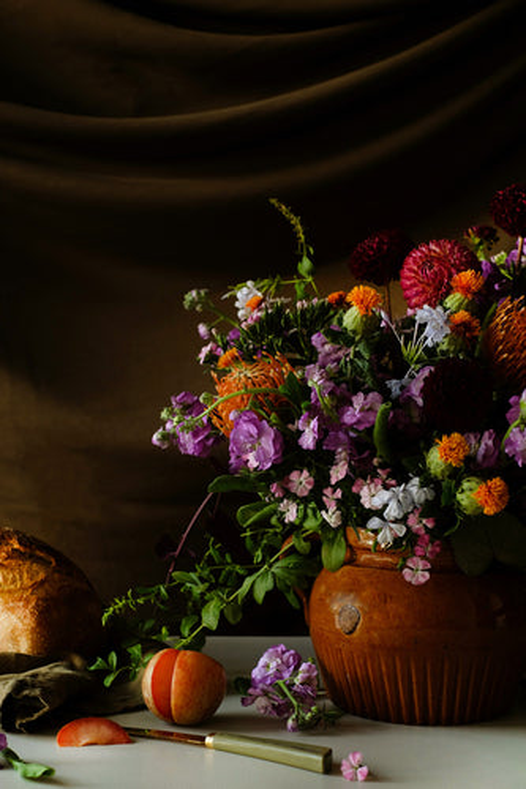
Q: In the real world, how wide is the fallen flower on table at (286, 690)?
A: 0.2 feet
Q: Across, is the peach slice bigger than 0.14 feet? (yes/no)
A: No
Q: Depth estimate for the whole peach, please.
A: 4.4 feet
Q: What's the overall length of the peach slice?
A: 0.2 feet
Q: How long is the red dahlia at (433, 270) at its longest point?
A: 0.2 feet
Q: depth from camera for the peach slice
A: 4.3 feet
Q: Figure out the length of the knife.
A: 0.6 feet
